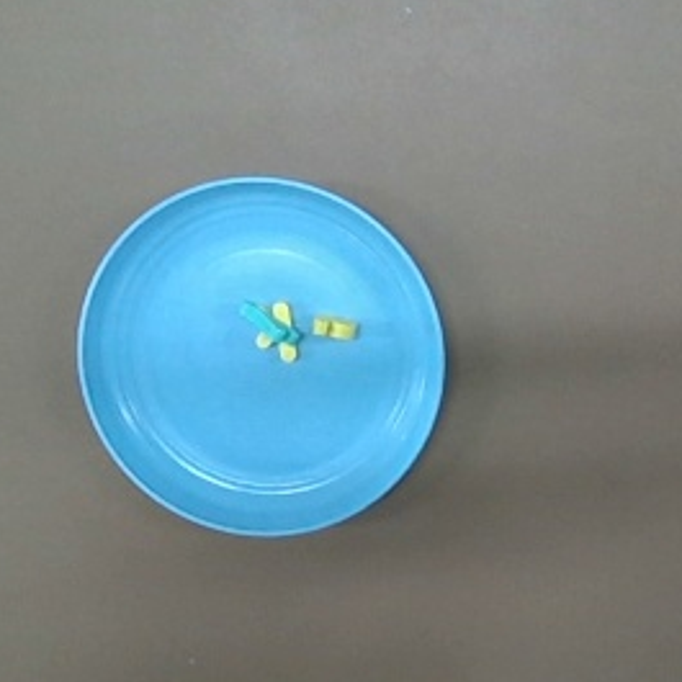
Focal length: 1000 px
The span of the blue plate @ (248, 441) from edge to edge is 19.6 centimeters.
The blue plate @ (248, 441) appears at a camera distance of 56.2 centimeters.
